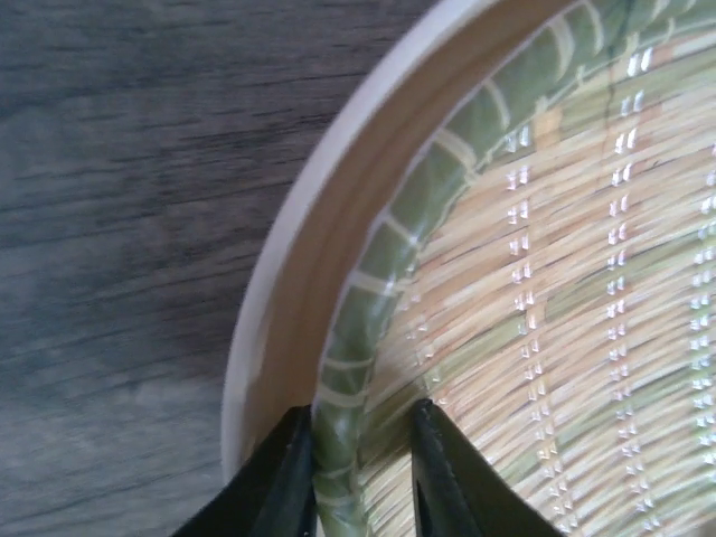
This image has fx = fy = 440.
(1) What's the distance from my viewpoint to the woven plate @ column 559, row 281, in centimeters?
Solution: 10.1 centimeters.
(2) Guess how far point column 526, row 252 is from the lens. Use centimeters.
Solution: 9.4 centimeters.
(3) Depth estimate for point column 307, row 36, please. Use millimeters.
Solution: 82 millimeters.
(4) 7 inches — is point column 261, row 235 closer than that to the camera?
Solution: Yes.
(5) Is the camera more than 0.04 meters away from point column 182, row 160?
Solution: Yes.
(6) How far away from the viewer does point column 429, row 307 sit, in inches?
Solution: 3.5 inches.
